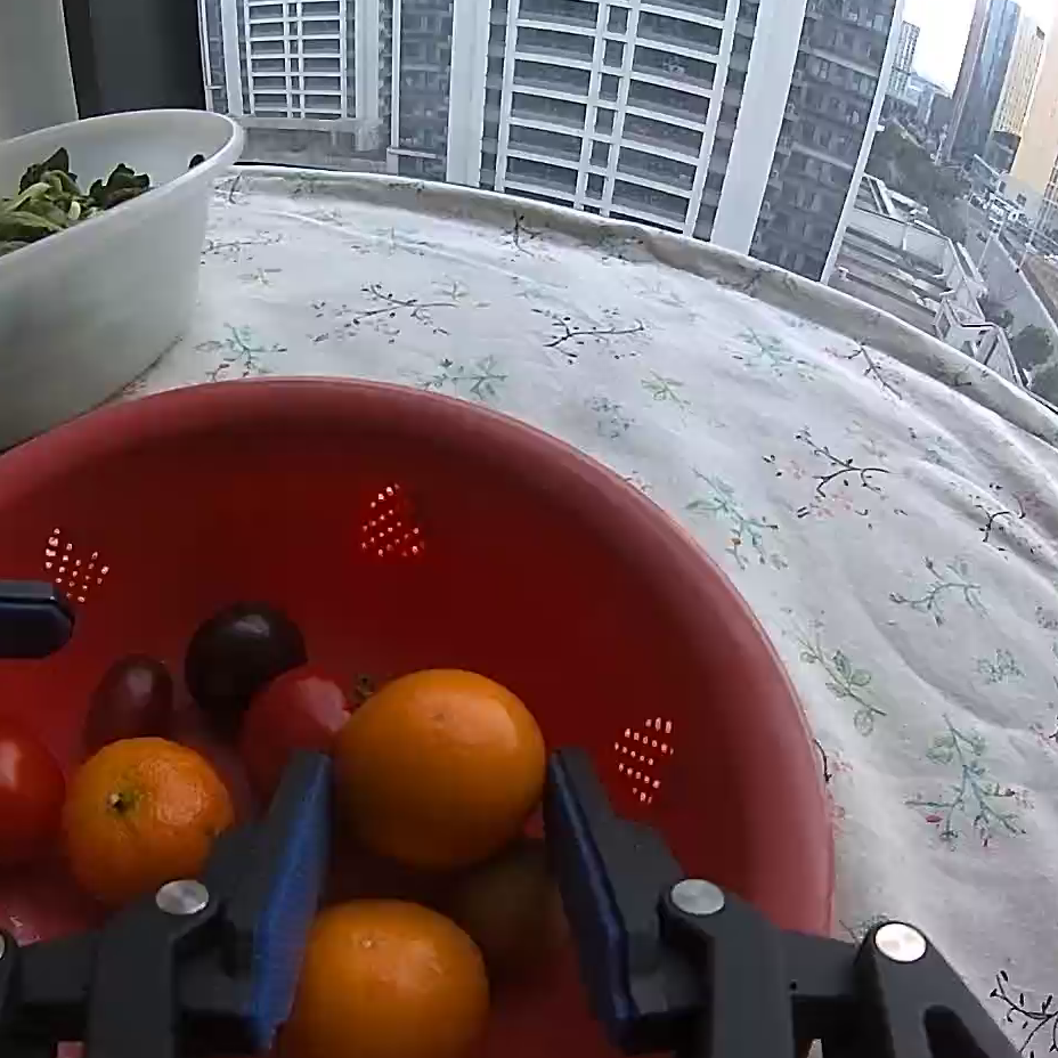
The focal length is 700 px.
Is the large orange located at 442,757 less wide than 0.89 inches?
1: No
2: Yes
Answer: 1
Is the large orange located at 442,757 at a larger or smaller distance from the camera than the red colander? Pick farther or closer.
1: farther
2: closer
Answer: 2
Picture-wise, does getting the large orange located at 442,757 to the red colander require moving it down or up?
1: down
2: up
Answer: 2
